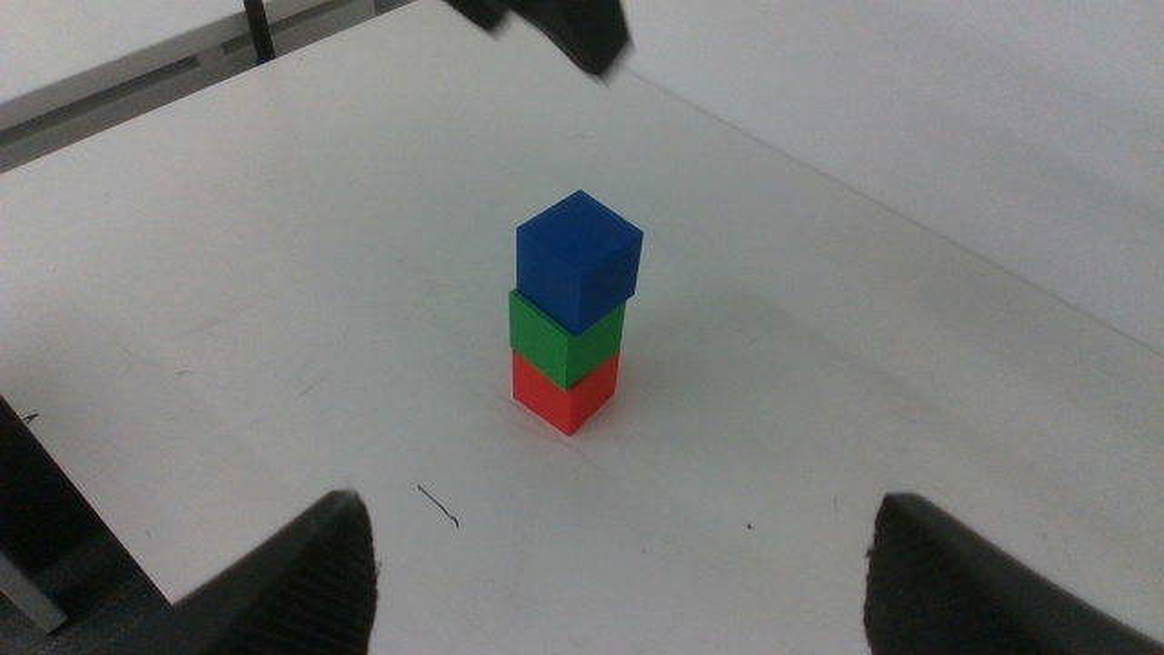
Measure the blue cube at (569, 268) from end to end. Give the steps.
Real size ≈ 7.0 cm
Edges: (539, 308), (614, 212)
Apparent size = √((614 - 539)² + (308 - 212)²) = 122 px
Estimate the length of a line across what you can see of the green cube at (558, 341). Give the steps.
Real size ≈ 6.8 cm
Edges: (510, 335), (618, 349)
Apparent size = √((618 - 510)² + (349 - 335)²) = 109 px
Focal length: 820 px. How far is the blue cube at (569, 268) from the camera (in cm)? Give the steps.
Distance from the camera = focal length × real size / apparent size = 820 × 7.0 / 122 = 47.0 cm
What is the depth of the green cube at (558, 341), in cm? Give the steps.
Distance from the camera = focal length × real size / apparent size = 820 × 6.8 / 109 = 51.2 cm
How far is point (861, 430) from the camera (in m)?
0.561
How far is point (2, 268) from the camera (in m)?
0.611
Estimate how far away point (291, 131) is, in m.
0.729
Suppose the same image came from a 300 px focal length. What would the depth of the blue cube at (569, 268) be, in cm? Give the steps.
Distance from the camera = focal length × real size / apparent size = 300 × 7.0 / 122 = 17.2 cm
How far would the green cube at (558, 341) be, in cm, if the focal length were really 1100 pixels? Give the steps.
Distance from the camera = focal length × real size / apparent size = 1100 × 6.8 / 109 = 68.6 cm
